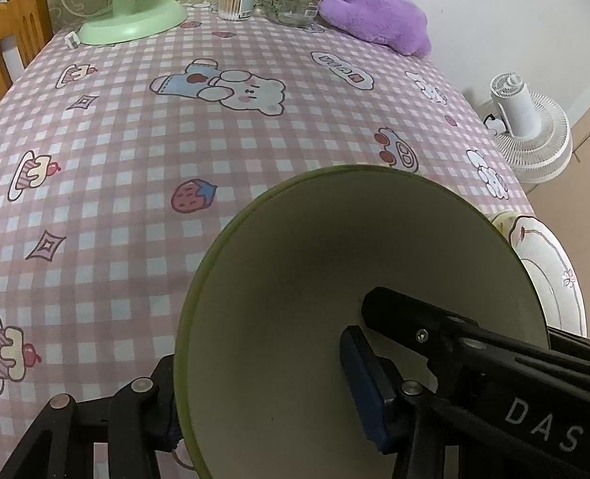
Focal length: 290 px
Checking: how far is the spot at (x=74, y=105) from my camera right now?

~8.0 inches.

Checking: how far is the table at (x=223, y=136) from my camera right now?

~8.7 inches.

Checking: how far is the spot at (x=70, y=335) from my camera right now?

~4.9 inches.

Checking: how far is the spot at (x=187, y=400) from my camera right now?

~2.3 inches.

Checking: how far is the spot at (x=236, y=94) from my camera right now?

~10.0 inches.

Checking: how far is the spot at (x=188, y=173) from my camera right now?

~7.7 inches.

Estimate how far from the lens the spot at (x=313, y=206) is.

~3.9 inches.

